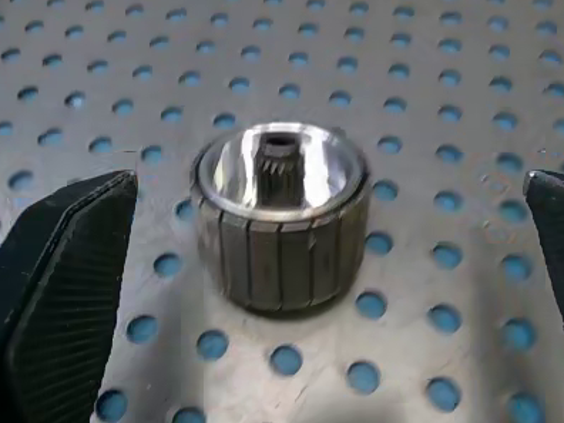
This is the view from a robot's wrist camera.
* **the roller span across:** 33 mm
* **depth to the roller:** 108 mm
